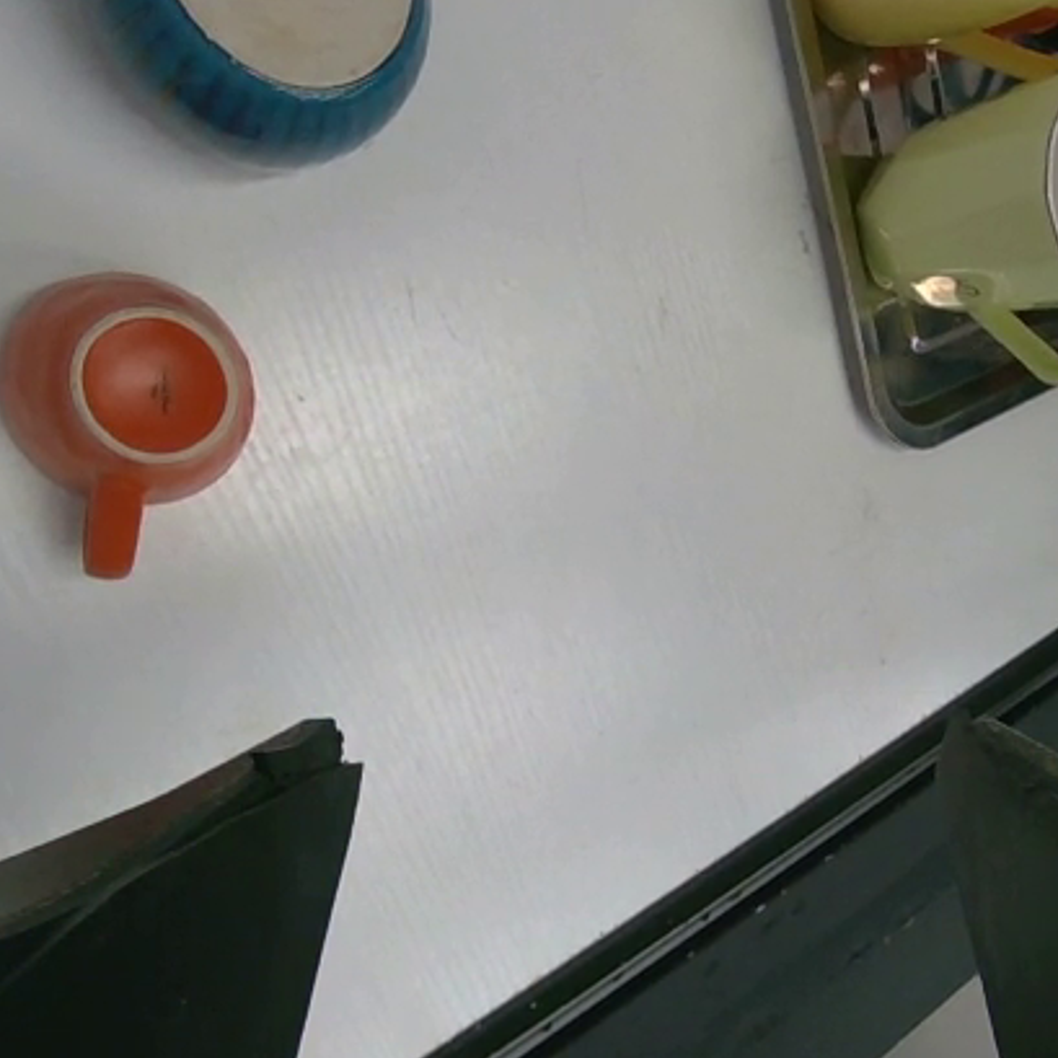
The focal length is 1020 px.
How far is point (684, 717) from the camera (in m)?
0.42
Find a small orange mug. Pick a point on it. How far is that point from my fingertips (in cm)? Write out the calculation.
Where the fingertips would meet: pixel (647, 740), depth ≈ 14.9 cm
Small orange mug: pixel (125, 386), depth ≈ 24.3 cm
Ahead = object depth − fingertip depth = 24.3 − 14.9 = 9.4 cm
Right of the fingertips ≈ -12.7 cm
Down from the fingertips ≈ -7.4 cm
Total distance = √(ahead² + right² + down²) = √(9.4² + (-12.7)² + (-7.4)²) = 17.4 cm
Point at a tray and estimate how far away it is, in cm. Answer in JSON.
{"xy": [929, 376], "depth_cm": 47.0}
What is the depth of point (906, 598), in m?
0.49
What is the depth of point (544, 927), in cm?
39.7
